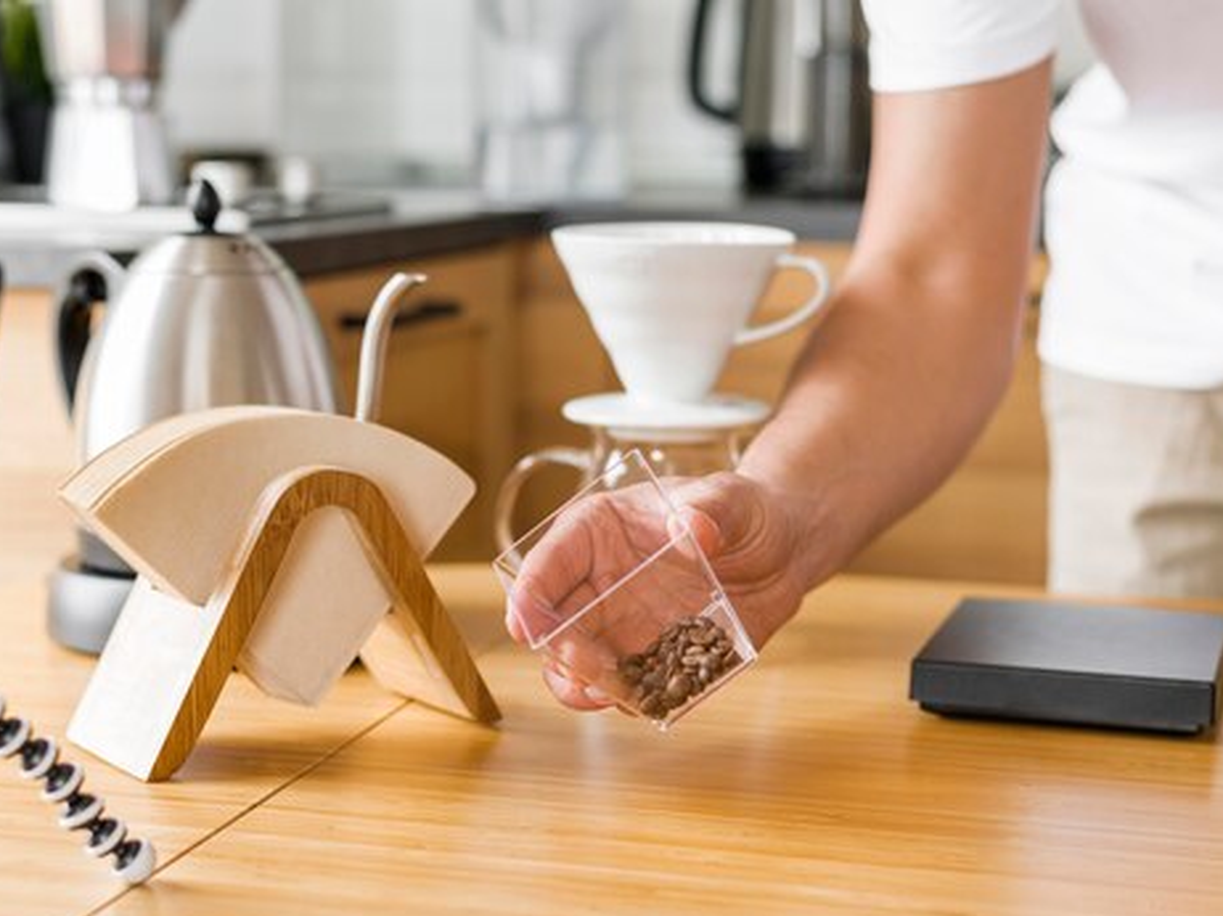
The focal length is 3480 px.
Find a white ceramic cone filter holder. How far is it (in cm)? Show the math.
Pixel: (679, 297)
Opposite edges: (581, 300), (829, 292)
Apparent size = √((829 − 581)² + (300 − 292)²) = 248 px
Actual size ≈ 14.2 cm
Distance = focal length × actual size / apparent size = 3480 × 14.2 / 248 = 199.3 cm
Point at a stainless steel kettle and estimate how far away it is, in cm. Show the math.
Pixel: (173, 366)
Opposite edges: (51, 631), (242, 234)
Apparent size = √((242 − 51)² + (631 − 234)²) = 441 px
Actual size ≈ 24.8 cm
Distance = focal length × actual size / apparent size = 3480 × 24.8 / 441 = 195.7 cm
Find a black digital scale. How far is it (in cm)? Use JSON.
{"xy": [1076, 665], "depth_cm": 180.8}
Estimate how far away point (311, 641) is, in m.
1.726
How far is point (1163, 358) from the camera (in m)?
2.490
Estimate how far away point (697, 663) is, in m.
1.707
